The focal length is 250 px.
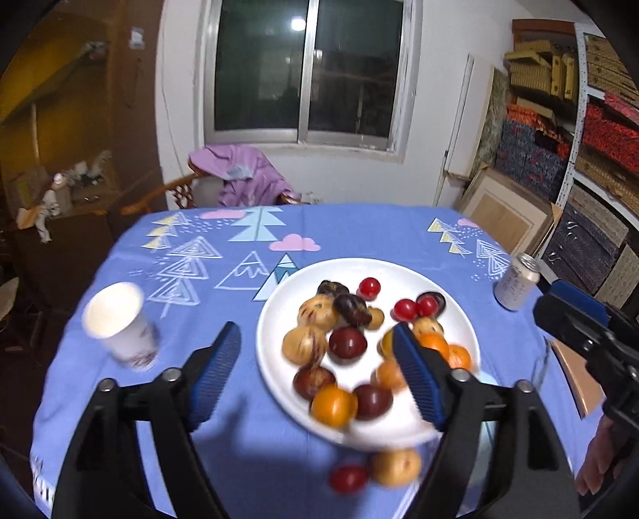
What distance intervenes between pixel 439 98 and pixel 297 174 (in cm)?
96.3

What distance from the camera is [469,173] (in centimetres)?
130.6

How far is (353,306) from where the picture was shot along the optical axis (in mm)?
250

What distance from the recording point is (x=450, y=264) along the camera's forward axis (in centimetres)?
42.2

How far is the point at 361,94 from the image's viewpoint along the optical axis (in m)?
1.147

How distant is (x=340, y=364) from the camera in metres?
0.249

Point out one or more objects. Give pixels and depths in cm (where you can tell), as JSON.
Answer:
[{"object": "drink can", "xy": [515, 286], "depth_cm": 30.8}, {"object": "purple garment", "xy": [244, 176], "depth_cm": 93.3}, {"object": "white paper cup", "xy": [120, 323], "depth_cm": 17.0}, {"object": "tan fruit", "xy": [395, 466], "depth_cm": 13.7}, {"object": "white plate", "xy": [399, 276], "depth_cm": 34.2}, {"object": "red tomato", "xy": [348, 479]}]

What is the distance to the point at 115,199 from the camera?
72.1cm

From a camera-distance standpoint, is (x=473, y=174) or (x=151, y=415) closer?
(x=151, y=415)

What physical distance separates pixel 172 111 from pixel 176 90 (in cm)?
11.5

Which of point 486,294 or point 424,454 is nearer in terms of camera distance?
point 424,454

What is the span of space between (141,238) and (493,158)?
1860 mm

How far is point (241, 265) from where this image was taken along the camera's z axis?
376 millimetres

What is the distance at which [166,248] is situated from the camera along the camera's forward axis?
39.1 cm

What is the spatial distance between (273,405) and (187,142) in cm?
132.6

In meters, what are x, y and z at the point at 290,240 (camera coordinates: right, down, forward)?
(-0.045, -0.040, 0.435)

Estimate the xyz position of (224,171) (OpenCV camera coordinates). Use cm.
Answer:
(-38.6, -39.0, 94.0)

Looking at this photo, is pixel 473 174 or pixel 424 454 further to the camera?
pixel 473 174
